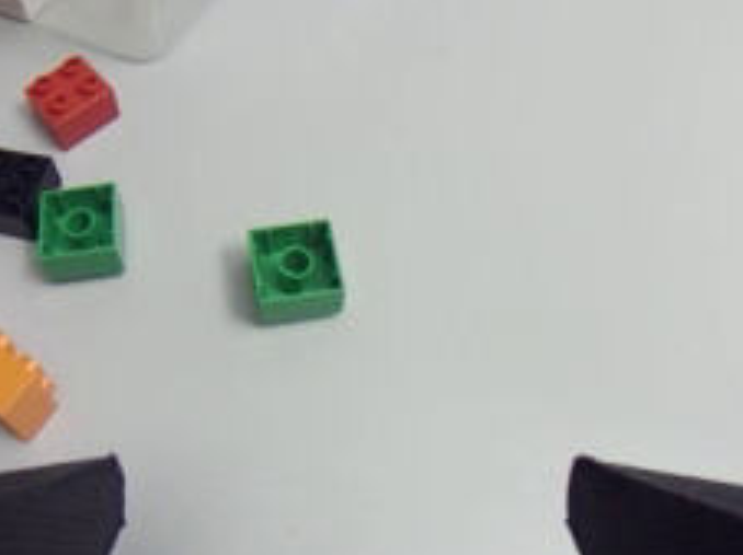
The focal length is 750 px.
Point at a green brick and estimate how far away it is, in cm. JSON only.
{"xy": [300, 290], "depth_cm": 28.2}
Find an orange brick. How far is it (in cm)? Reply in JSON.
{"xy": [1, 376], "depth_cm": 23.7}
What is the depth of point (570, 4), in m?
0.388
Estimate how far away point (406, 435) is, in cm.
26.9
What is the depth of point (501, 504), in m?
0.259
